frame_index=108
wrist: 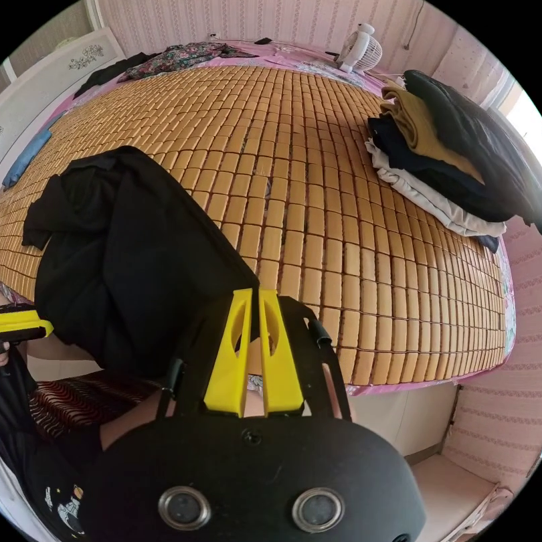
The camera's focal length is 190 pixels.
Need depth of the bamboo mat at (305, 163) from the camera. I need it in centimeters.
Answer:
24.0 centimeters
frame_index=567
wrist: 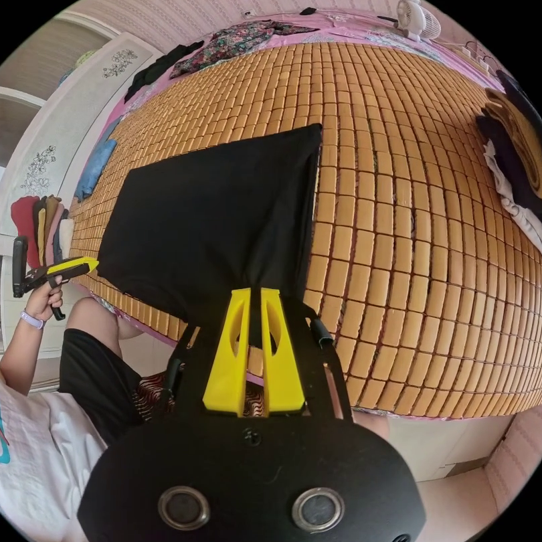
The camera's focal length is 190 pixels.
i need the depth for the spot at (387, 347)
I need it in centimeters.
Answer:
16.4 centimeters
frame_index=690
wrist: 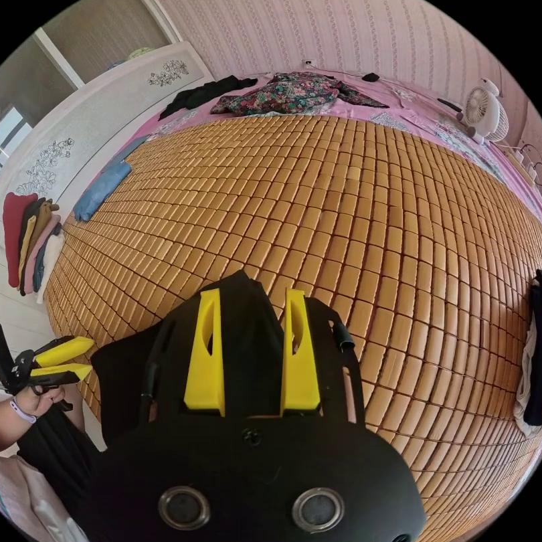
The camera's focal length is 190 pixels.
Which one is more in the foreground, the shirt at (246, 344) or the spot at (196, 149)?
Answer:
the shirt at (246, 344)
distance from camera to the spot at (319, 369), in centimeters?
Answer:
6.6 centimeters
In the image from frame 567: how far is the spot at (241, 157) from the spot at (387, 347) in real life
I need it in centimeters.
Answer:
31.3 centimeters
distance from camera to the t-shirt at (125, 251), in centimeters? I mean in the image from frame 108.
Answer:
16.5 centimeters
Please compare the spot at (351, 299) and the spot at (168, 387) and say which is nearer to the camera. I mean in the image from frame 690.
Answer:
the spot at (168, 387)
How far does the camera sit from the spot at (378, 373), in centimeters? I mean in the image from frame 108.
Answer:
16.9 centimeters
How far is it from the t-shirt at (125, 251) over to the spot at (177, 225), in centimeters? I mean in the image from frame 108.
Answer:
6.6 centimeters
